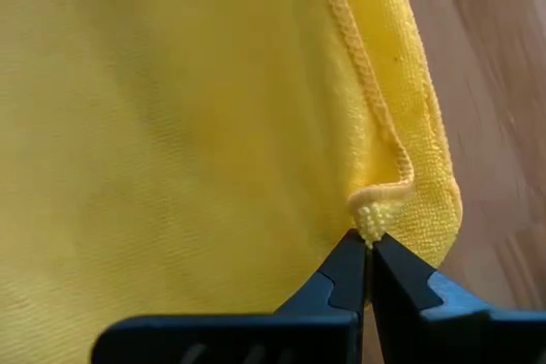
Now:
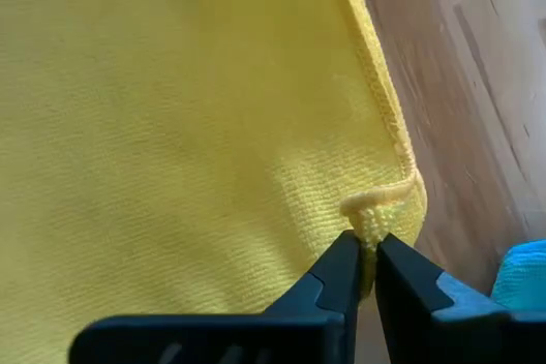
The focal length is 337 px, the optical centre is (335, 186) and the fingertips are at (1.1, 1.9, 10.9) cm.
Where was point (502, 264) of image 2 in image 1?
out of view
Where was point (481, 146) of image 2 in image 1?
out of view
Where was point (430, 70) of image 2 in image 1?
[517, 65]
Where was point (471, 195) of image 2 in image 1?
out of view
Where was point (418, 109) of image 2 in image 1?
[502, 106]
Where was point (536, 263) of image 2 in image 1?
out of view
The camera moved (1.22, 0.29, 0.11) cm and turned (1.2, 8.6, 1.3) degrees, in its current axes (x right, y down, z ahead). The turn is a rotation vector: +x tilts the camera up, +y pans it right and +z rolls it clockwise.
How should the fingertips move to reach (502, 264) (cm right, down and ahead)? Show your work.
Match in image 1: out of view, so can't triangulate
Depth by eye ≈ 16.4 cm
Right of the camera = (x - centre x) * depth / focal length = (502 - 335) * 16.4 / 337 = 8.1 cm
Down from the camera = (y - centre y) * depth / focal length = (264 - 186) * 16.4 / 337 = 3.8 cm
From the fingertips = (right, down, depth) - fingertips = (8.1, 3.8, 16.4) - (1.1, 1.9, 10.9) = (7.0, 1.9, 5.5) cm
Between the fingers? no
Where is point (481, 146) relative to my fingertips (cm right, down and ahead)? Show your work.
Match in image 1: out of view, so can't triangulate
Depth by eye ≈ 17.2 cm
Right of the camera = (x - centre x) * depth / focal length = (481 - 335) * 17.2 / 337 = 7.5 cm
Down from the camera = (y - centre y) * depth / focal length = (146 - 186) * 17.2 / 337 = -2.0 cm
From the fingertips = (right, down, depth) - fingertips = (7.5, -2.0, 17.2) - (1.1, 1.9, 10.9) = (6.4, -3.9, 6.3) cm
Between the fingers? no
